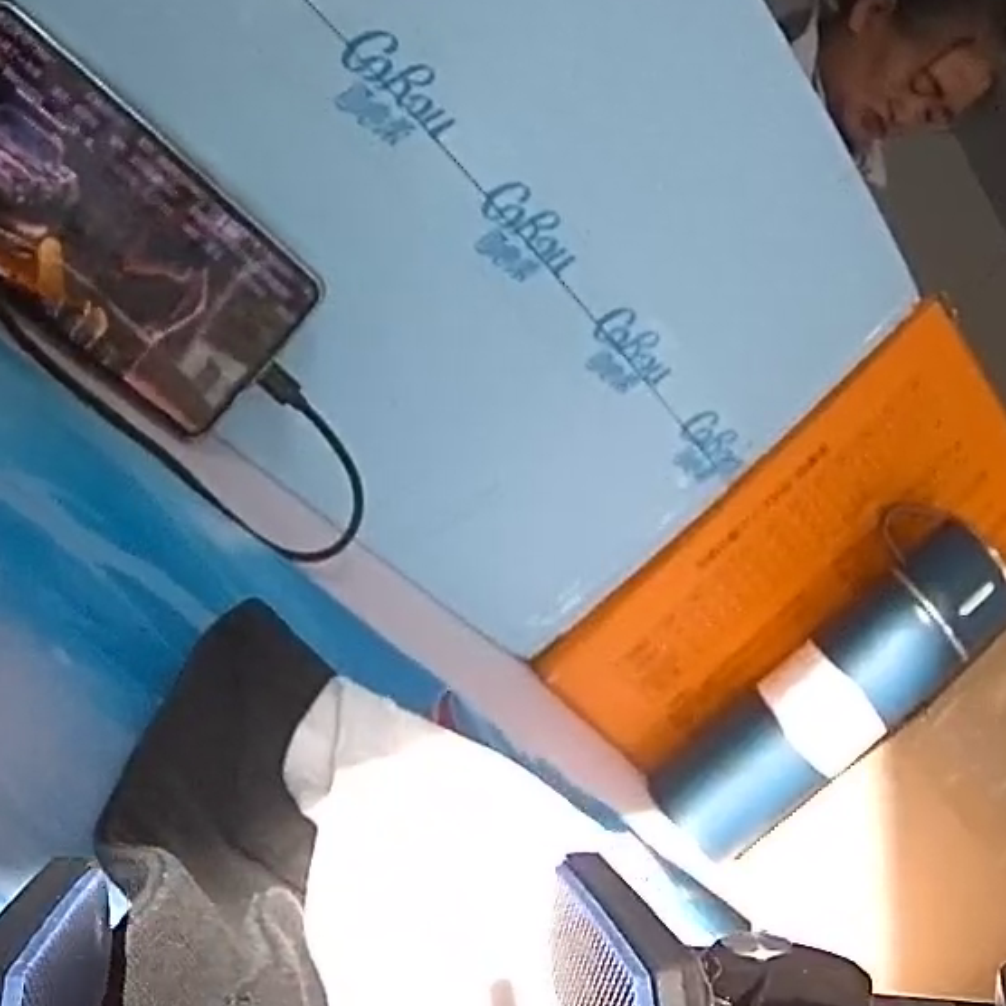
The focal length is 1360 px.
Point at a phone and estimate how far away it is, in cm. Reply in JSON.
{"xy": [73, 205], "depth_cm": 41.2}
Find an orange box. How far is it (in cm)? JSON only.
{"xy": [918, 426], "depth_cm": 66.6}
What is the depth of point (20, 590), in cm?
27.6
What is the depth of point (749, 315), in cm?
58.4
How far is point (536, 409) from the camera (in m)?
0.568
